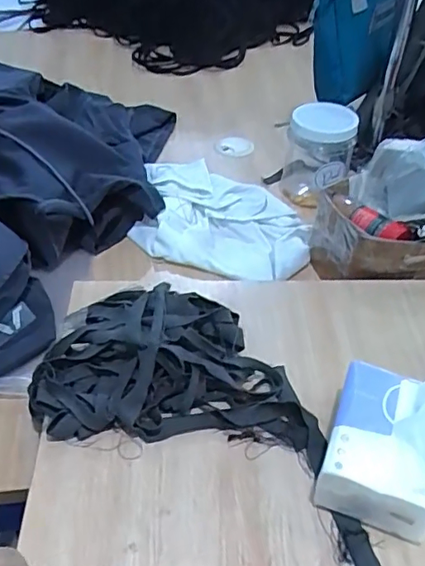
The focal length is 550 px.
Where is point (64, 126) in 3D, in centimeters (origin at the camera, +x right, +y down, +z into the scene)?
(-19.4, -20.4, 72.9)

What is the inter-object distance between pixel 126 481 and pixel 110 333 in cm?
13.5

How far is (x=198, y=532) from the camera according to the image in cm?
43.0

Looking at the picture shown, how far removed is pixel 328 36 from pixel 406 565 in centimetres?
71.3

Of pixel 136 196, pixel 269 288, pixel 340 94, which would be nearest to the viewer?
pixel 269 288

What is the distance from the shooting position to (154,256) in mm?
738

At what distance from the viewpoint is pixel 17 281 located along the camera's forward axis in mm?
590

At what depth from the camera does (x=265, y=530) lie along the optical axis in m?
0.433

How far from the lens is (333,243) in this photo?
2.266 ft

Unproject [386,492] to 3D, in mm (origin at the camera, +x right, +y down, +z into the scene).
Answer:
(128, 154, 406)

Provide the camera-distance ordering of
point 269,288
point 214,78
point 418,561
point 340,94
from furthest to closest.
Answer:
point 214,78
point 340,94
point 269,288
point 418,561

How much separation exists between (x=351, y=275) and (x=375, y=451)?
28.6 centimetres

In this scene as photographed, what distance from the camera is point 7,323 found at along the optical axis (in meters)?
0.606

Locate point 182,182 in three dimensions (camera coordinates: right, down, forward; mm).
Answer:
(-43, -142, 788)

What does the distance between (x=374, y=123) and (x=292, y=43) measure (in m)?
0.481

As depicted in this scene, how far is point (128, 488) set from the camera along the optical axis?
452mm

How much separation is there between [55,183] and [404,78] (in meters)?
0.560

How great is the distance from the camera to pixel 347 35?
84.9cm

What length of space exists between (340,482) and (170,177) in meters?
0.511

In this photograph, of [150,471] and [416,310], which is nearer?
[150,471]

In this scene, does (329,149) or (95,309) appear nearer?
(95,309)

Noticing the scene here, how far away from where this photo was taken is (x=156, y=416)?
497 mm

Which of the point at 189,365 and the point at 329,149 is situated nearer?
the point at 189,365
